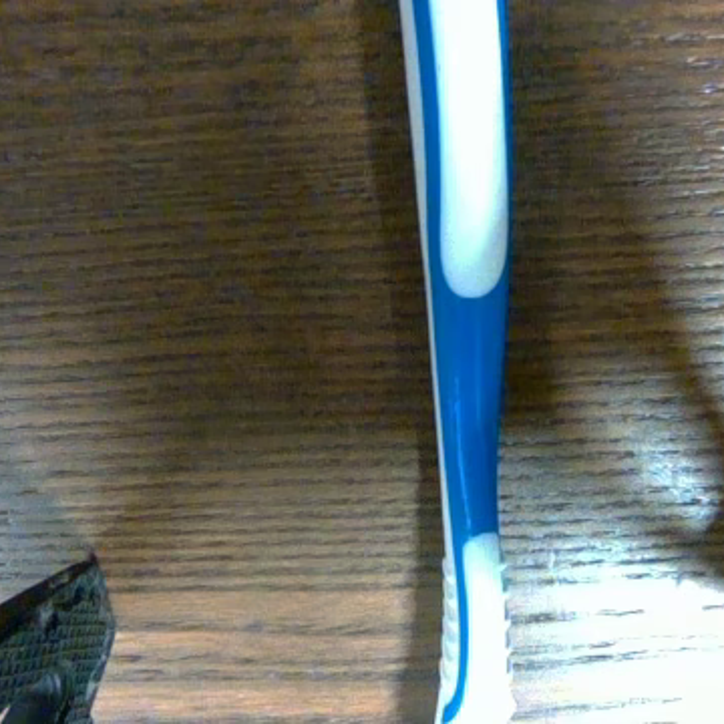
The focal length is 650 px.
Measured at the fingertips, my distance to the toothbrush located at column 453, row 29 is 7.4 centimeters.
